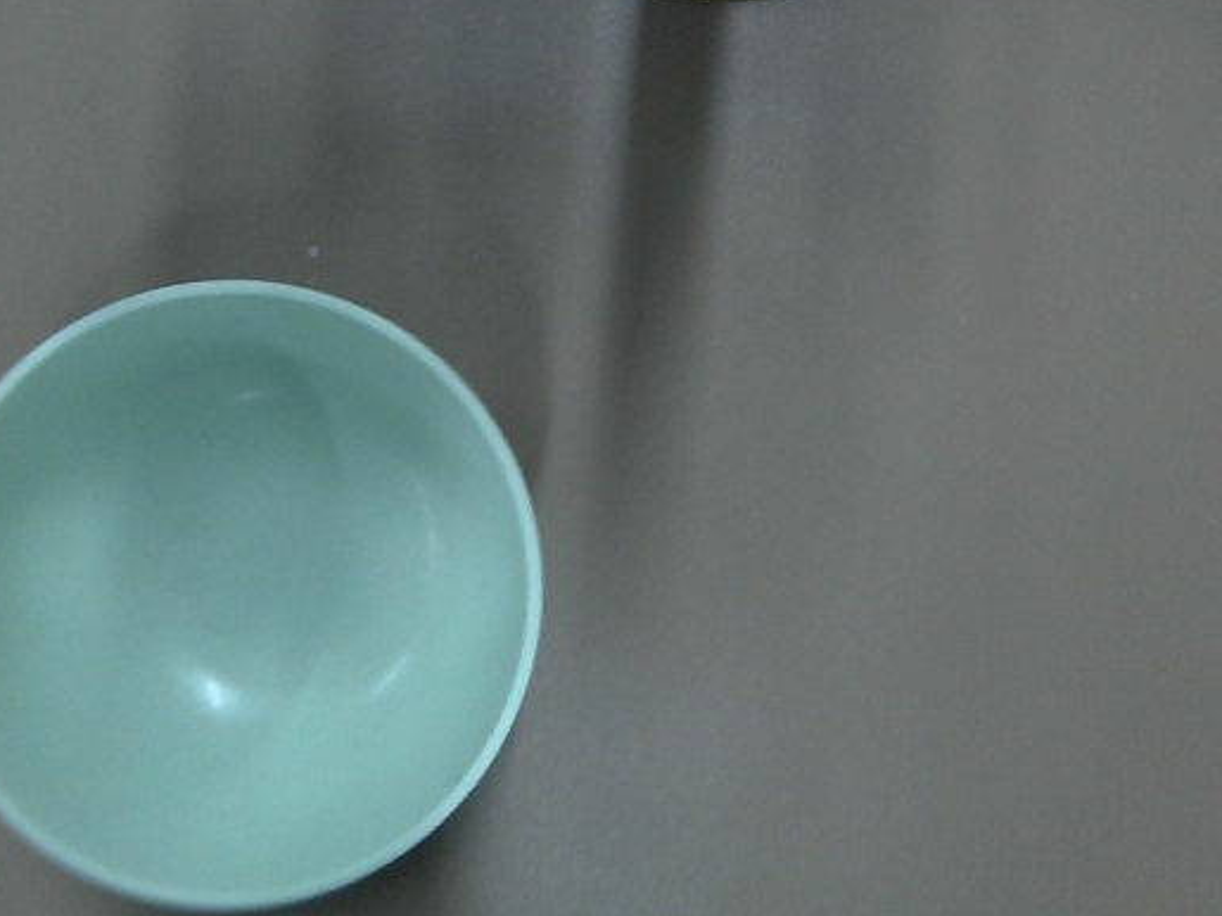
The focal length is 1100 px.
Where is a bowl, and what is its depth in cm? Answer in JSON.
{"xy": [226, 577], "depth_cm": 29.2}
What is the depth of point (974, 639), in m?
0.30
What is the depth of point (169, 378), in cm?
27.4
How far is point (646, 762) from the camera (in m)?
0.30
